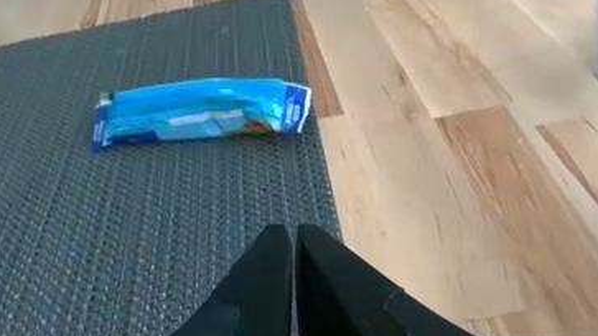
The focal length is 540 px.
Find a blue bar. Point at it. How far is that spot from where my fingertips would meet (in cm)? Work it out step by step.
Where the fingertips would meet: at (291, 246), depth ≈ 10.9 cm
Blue bar: at (203, 112), depth ≈ 30.2 cm
Forward = object depth - fingertip depth = 30.2 - 10.9 = 19.3 cm
Right of the fingertips ≈ -3.1 cm
Down from the fingertips ≈ -4.2 cm
Distance = √(forward² + right² + down²) = √(19.3² + (-3.1)² + (-4.2)²) = 20.0 cm
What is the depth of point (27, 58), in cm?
44.4
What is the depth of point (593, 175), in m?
0.237
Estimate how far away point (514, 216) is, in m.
0.228
